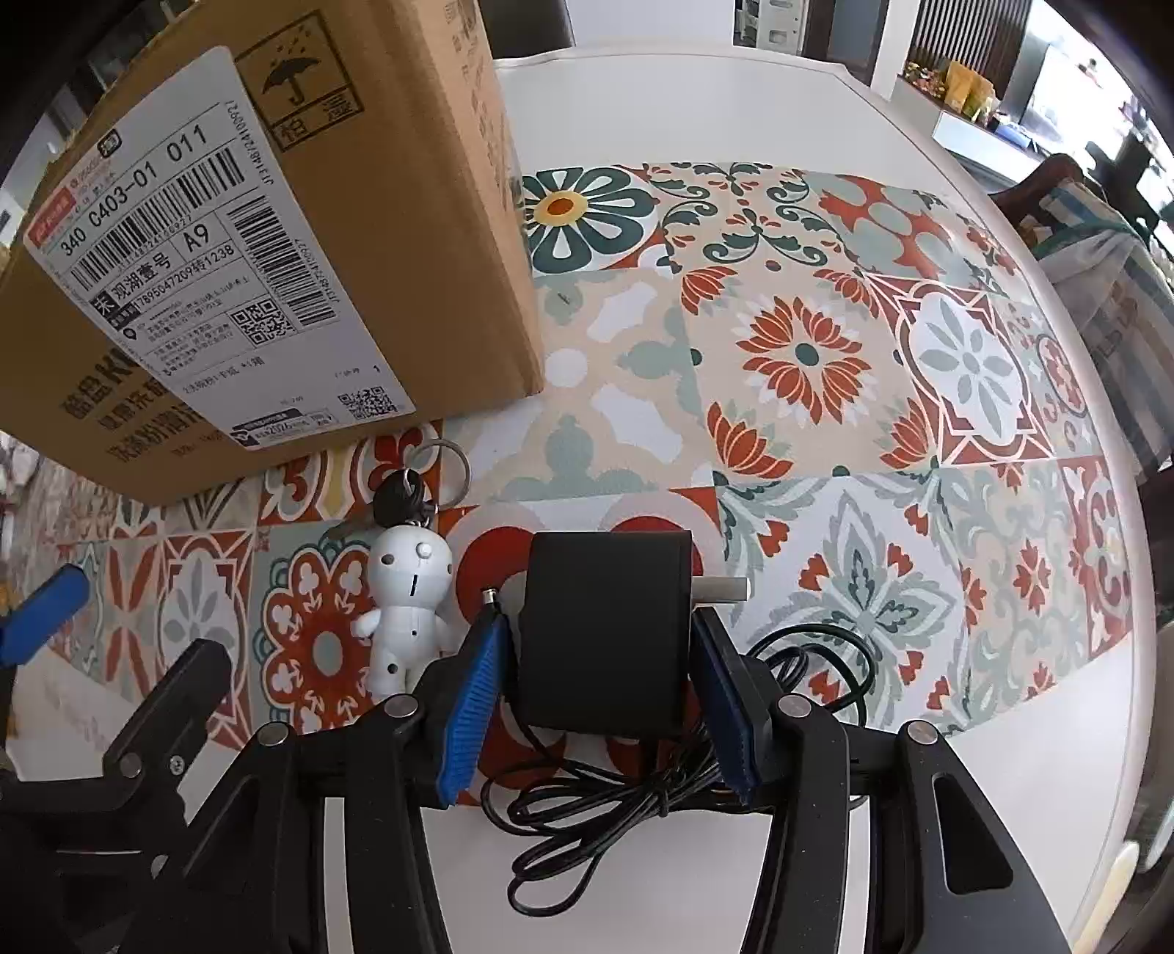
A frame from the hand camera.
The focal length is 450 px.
Query: For a two-finger grasp, how wide is the black power adapter seen at (609, 601)? [mm]
Result: roughly 40 mm
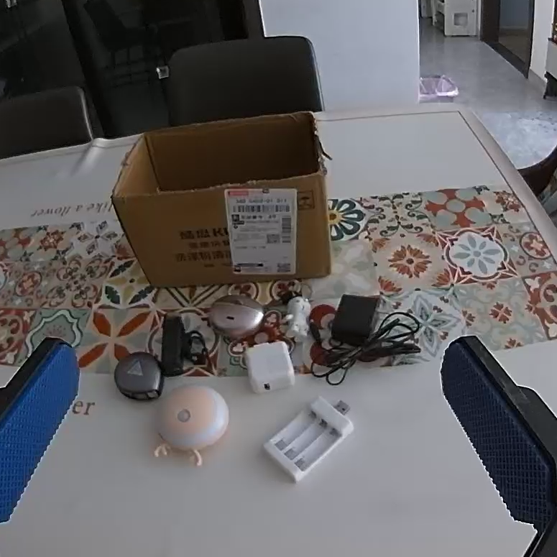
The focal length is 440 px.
Query: For a two-finger grasp, how wide is the cardboard box seen at (175, 179)? [mm]
Result: roughly 231 mm
